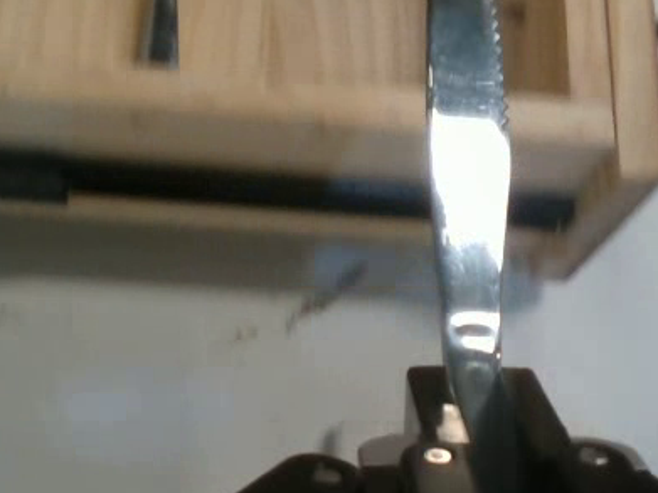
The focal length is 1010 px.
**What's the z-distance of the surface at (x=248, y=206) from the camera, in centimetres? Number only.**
37.6

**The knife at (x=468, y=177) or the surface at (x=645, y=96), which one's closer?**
knife at (x=468, y=177)

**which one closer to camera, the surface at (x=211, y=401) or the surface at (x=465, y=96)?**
surface at (x=465, y=96)

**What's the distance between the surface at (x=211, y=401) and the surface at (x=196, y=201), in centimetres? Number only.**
8.3

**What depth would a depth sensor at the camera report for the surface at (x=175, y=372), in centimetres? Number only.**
40.5

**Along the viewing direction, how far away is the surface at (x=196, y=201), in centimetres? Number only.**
37.4

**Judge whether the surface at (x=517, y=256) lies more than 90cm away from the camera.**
No.

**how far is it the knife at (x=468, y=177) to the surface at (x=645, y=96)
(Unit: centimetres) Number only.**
19.2

